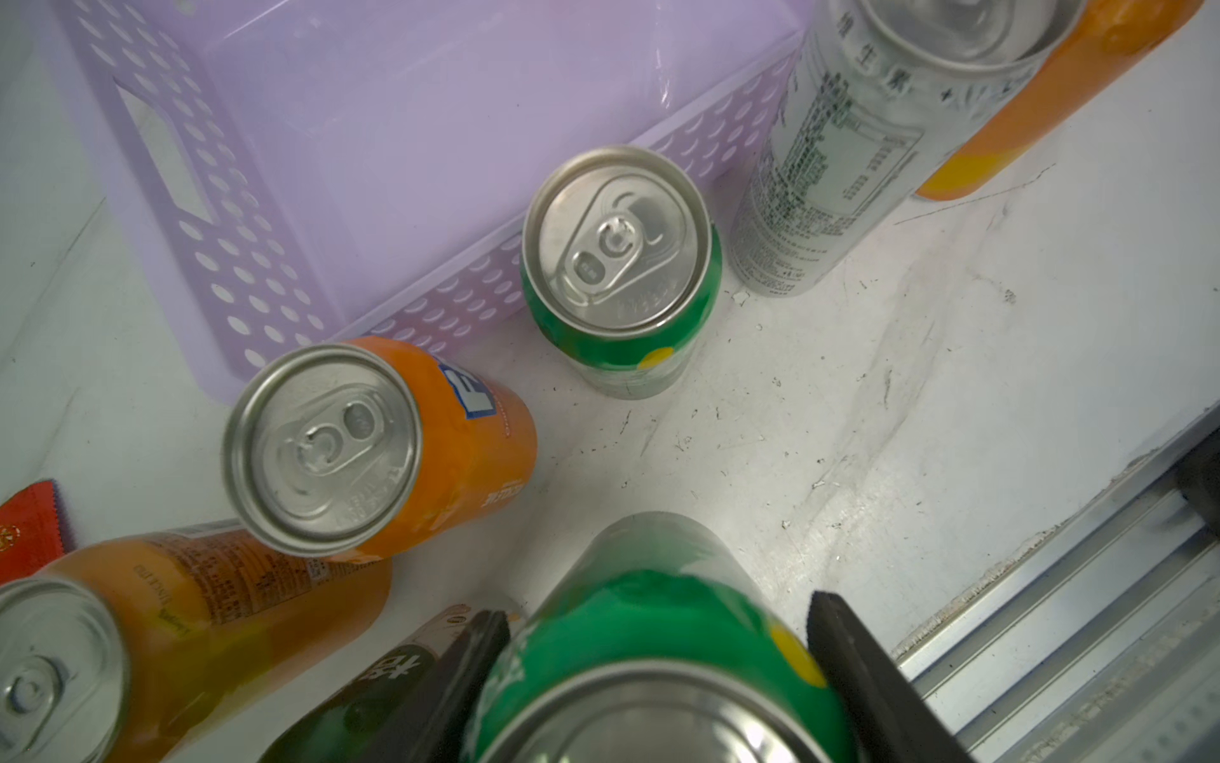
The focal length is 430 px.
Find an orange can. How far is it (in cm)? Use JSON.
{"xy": [379, 446], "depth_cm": 11.5}
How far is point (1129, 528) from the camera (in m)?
0.216
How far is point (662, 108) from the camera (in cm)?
24.1
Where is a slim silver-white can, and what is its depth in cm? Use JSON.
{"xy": [908, 70], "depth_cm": 9.7}
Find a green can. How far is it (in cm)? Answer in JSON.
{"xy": [620, 242], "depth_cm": 12.1}
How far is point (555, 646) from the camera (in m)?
0.062
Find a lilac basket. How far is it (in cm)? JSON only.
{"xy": [370, 128], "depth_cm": 24.3}
